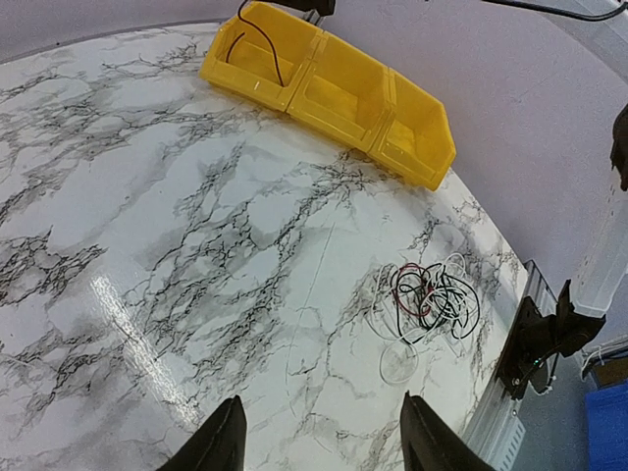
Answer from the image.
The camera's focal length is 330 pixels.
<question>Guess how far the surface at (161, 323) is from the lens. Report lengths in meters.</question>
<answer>0.240 meters.</answer>
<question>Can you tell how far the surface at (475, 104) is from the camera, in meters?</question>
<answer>0.546 meters.</answer>
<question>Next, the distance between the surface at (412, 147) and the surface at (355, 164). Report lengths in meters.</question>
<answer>0.155 meters.</answer>
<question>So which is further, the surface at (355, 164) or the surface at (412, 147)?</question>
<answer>The surface at (412, 147).</answer>
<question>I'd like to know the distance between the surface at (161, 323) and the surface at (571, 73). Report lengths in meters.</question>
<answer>0.675 meters.</answer>
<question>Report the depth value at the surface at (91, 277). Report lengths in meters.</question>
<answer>0.226 meters.</answer>
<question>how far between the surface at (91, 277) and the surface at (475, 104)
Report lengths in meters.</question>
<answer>0.646 meters.</answer>
